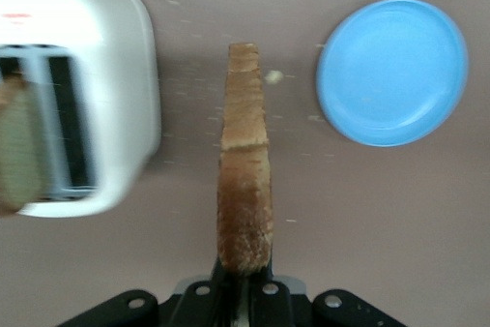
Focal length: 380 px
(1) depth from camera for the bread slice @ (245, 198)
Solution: Its depth is about 11.8 centimeters.
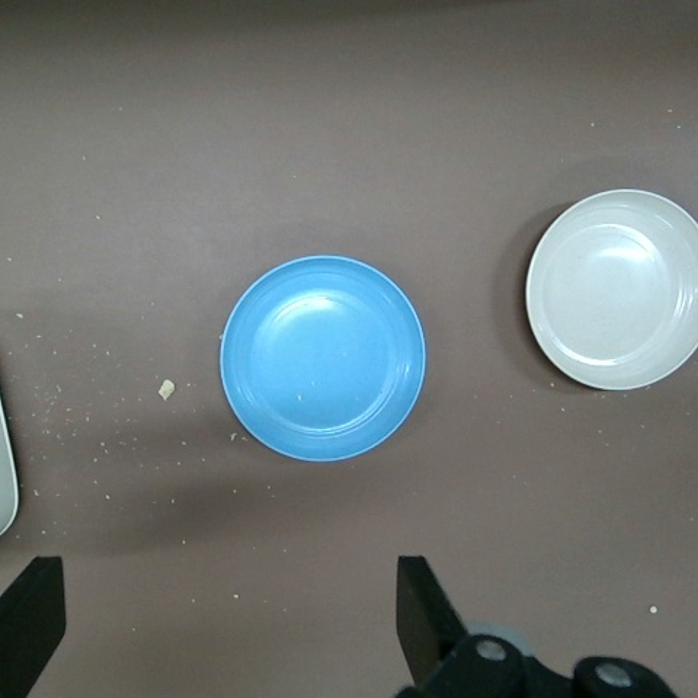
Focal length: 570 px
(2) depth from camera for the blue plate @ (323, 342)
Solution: Its depth is about 55.4 centimeters.
